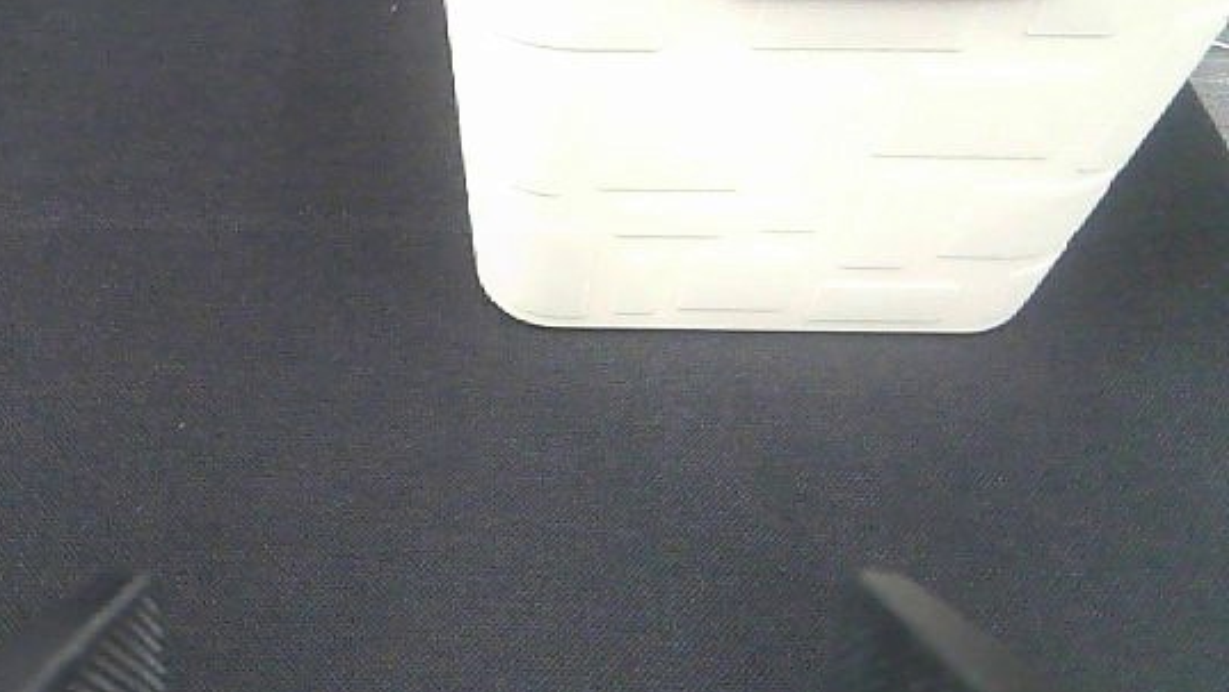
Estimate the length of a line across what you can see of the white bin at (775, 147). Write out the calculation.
True size ~ 20.1 cm
Opposite edges: (455, 91), (1177, 91)
Apparent size = 1177 - 455 = 722 px
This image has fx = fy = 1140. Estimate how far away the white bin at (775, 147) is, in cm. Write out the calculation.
Depth = focal length * true size / apparent size = 1140 * 20.1 / 722 = 31.7 cm
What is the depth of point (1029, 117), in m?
0.325
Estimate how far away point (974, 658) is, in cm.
9.3
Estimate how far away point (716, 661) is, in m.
0.340
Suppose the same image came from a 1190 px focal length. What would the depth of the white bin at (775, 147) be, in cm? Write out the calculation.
Depth = focal length * true size / apparent size = 1190 * 20.1 / 722 = 33.1 cm
